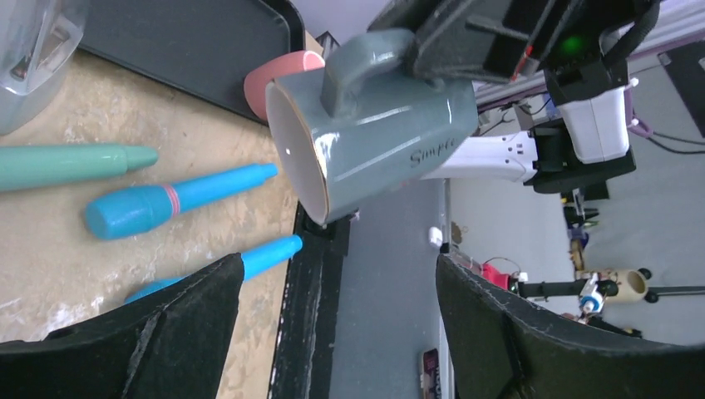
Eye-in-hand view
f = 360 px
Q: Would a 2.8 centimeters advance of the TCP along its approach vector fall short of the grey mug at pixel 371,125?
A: yes
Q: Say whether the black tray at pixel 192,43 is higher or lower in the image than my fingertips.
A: In the image, the black tray at pixel 192,43 appears higher than the fingertips.
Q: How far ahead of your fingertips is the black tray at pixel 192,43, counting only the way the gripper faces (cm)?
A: The black tray is 37 centimeters ahead.
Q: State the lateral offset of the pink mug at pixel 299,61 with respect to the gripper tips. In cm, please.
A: Roughly 7 centimeters left.
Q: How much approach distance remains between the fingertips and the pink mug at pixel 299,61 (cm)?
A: Estimated 36 centimeters.
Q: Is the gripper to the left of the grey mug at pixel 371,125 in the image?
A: yes
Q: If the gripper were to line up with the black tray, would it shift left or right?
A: Left.
